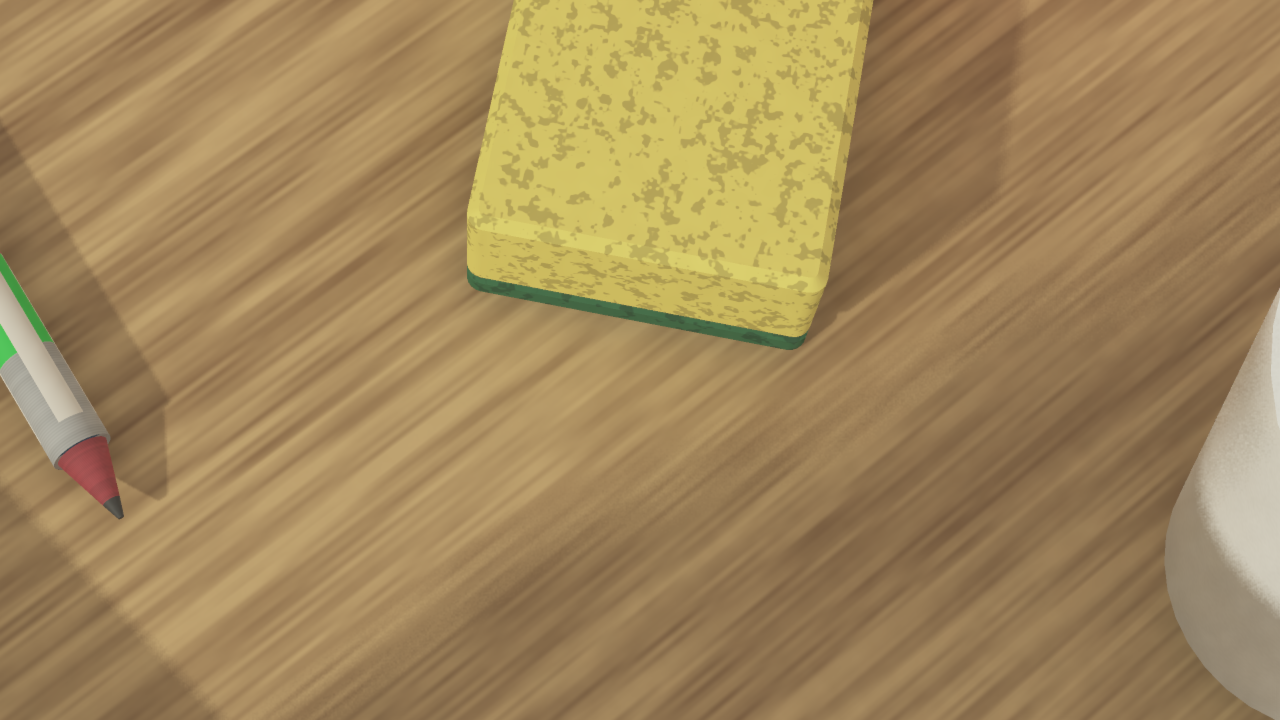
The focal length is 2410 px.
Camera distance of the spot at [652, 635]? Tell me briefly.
Approximately 42.5 centimeters.
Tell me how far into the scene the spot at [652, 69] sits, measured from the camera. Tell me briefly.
It's 42.6 centimeters away.
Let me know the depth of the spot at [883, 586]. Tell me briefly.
It's 43.1 centimeters away.
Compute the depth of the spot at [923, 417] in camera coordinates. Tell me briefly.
It's roughly 44.2 centimeters from the lens.
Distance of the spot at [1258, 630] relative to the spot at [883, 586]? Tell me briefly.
approx 7.0 centimeters
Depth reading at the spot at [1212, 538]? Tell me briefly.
Looks like 39.2 centimeters.
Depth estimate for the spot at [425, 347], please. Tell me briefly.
It's 44.0 centimeters away.
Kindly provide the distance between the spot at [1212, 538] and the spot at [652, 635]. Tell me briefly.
Just about 9.9 centimeters.
